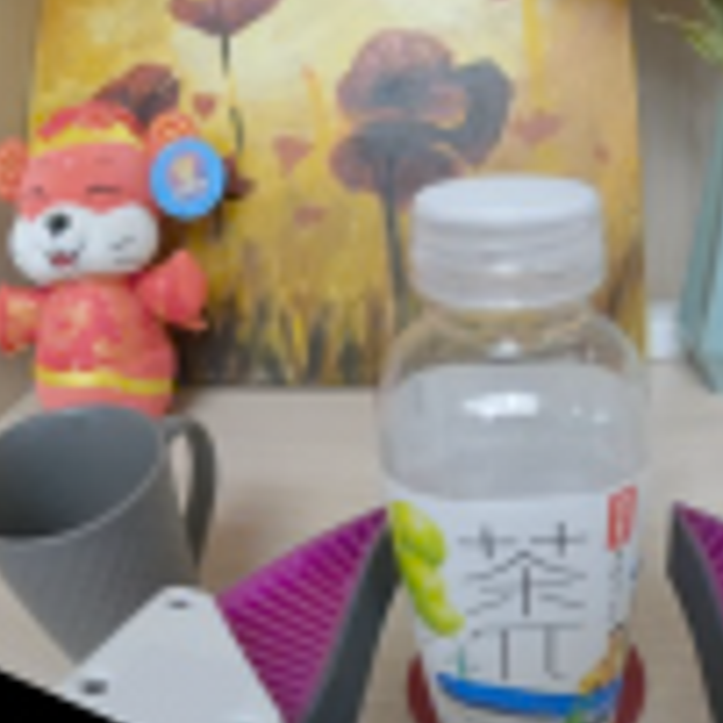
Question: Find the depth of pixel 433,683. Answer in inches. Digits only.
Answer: 6.8

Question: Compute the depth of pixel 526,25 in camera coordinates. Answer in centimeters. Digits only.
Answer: 36.5

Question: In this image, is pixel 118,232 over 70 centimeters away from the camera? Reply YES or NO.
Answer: NO

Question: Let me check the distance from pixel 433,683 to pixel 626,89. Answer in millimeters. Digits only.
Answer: 371

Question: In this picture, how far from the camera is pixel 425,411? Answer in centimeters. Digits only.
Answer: 12.5

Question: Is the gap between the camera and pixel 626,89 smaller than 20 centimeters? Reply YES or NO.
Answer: NO

